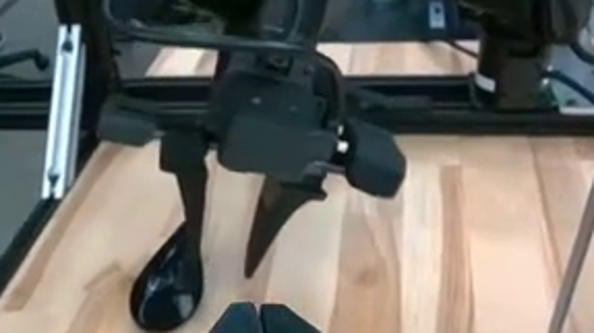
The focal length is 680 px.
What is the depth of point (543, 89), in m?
0.537
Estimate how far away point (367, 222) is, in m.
0.492
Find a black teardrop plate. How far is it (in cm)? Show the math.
Pixel: (162, 300)
Endpoints: (135, 321), (199, 257)
Apparent size = sqrt((199 - 135)^2 + (321 - 257)^2) = 91 px
True size ≈ 5.9 cm
Distance from the camera = focal length * true size / apparent size = 680 * 5.9 / 91 = 44.1 cm
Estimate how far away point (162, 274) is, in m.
0.444
